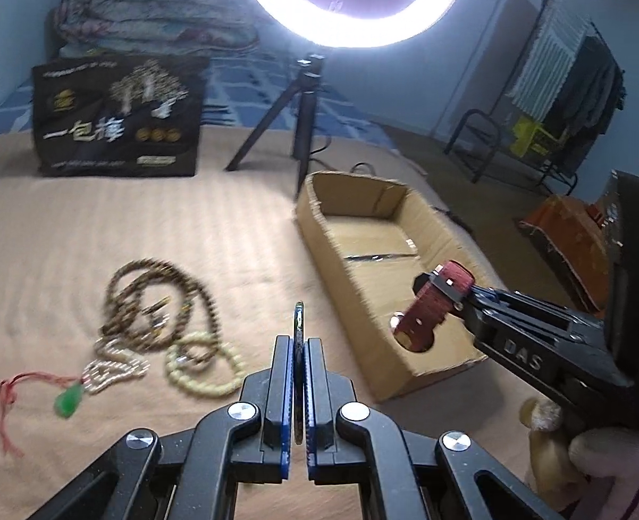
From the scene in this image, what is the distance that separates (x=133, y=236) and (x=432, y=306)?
0.297 meters

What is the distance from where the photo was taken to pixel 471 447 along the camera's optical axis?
2.32 inches

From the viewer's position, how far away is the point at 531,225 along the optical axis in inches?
58.88

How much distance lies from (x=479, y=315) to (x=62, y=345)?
0.297 meters

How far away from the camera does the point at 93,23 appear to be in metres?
0.624

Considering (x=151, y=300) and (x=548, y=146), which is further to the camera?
(x=548, y=146)

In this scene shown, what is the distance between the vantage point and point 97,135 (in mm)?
325

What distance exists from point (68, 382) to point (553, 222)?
1860mm

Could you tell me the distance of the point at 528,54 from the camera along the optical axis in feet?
4.334

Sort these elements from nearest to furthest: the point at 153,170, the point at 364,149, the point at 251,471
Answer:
the point at 251,471
the point at 153,170
the point at 364,149

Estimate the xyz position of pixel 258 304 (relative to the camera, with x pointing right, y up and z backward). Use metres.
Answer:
(-0.057, -0.042, -0.305)

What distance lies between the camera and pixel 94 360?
207mm

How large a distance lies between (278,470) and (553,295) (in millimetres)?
1594

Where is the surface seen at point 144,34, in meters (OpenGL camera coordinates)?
(-0.537, 0.719, -0.744)

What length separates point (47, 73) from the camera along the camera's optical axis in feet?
0.782

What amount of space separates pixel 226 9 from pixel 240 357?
1.046m

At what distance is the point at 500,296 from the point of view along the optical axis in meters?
0.192

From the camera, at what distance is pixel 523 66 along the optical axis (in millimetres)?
1383

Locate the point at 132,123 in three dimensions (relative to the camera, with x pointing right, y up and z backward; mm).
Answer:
(-231, 173, -336)

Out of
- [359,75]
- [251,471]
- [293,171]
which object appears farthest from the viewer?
[359,75]

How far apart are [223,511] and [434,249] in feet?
1.345

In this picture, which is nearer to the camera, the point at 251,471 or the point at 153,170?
the point at 251,471

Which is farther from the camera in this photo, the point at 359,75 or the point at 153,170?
the point at 359,75
